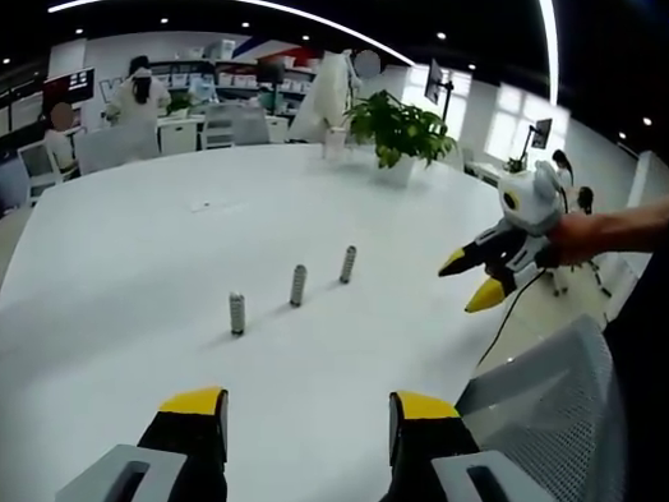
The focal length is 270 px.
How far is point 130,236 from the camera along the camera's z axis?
397 millimetres

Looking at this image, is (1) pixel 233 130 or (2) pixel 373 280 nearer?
(2) pixel 373 280

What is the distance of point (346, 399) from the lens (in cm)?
23.8

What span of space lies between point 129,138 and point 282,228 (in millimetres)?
1089

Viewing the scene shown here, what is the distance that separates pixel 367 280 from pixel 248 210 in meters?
0.307

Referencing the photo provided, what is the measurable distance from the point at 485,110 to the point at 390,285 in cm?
579.9

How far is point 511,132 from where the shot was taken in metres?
4.105

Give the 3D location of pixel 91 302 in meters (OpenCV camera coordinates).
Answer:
(-0.330, 0.063, 0.251)

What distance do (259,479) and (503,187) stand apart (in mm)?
389

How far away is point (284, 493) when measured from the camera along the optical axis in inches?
5.73

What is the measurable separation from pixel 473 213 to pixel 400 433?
3.203 ft

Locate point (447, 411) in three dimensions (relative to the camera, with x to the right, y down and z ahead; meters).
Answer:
(0.043, 0.058, 0.081)

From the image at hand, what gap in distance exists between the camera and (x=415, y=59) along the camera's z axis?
195.07 inches

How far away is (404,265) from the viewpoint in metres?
0.480

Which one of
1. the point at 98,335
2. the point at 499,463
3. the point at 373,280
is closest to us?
the point at 499,463

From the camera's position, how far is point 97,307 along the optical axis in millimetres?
249

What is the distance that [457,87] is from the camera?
15.216 feet

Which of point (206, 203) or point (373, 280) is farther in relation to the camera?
point (206, 203)

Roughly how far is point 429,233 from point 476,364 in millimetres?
389

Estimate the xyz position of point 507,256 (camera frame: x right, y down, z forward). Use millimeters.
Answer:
(216, 2, 287)

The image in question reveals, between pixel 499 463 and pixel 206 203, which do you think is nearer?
pixel 499 463

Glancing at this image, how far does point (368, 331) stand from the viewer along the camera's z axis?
1.063ft

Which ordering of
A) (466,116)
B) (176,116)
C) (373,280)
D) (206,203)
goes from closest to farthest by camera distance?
(373,280)
(206,203)
(176,116)
(466,116)
